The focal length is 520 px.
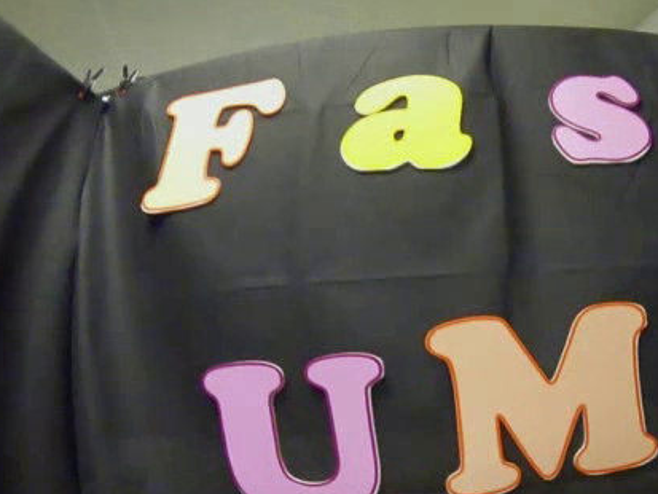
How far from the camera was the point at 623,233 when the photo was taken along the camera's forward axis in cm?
73.0

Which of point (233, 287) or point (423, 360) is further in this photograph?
point (233, 287)

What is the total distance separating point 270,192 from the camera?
0.915m

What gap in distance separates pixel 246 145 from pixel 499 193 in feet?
1.597

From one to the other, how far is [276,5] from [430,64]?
4.710 ft

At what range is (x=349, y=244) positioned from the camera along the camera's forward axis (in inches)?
32.99

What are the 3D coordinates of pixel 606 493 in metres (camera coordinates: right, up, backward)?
(0.400, -0.419, -0.595)

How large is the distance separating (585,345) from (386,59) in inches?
29.43

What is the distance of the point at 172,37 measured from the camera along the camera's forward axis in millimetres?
2065

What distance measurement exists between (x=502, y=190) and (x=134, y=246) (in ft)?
2.211

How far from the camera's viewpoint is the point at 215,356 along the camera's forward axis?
2.692 ft

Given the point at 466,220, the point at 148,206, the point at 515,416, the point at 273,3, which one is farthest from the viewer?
the point at 273,3

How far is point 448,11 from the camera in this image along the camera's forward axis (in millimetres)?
2169

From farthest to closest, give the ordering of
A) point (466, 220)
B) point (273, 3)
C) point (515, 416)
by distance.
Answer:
point (273, 3), point (466, 220), point (515, 416)

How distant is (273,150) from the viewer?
0.953m

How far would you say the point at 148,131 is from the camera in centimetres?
105.1

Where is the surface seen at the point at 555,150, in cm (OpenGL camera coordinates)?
(37.6, 20.5, -81.7)

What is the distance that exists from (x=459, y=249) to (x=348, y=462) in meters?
0.414

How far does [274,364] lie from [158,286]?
0.919ft

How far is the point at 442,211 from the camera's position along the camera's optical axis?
82.3 cm

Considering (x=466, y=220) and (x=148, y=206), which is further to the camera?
(x=148, y=206)

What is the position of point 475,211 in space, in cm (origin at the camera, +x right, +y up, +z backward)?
(23.4, 7.0, -80.8)

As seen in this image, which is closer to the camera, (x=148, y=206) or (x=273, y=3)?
(x=148, y=206)
